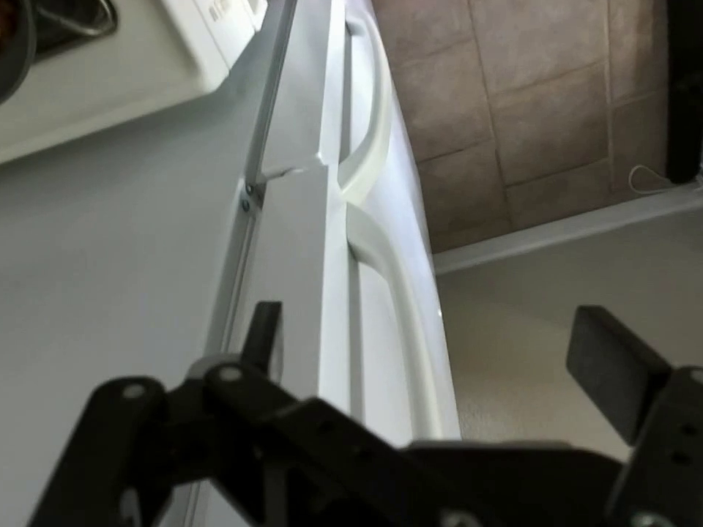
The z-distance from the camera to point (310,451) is eighty-four millimetres.
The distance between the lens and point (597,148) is one thousand five hundred thirty-eight millimetres.
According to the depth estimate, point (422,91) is one thousand four hundred eleven millimetres from the camera.
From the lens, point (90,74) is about four hundred thirty-four millimetres away.
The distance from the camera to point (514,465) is ninety-two millimetres.
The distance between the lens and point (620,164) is one thousand five hundred seventy-seven millimetres.
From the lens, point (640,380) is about one hundred twenty-nine millimetres away.
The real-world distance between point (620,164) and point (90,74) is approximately one thousand five hundred eleven millimetres.
